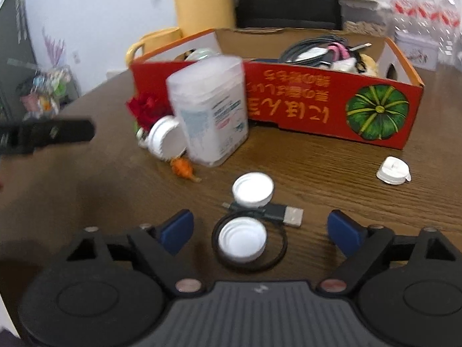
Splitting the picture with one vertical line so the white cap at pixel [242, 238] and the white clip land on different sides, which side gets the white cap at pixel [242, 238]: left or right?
left
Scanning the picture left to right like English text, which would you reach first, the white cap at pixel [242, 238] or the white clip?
the white cap
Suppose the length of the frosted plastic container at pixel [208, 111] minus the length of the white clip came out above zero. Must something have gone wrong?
no
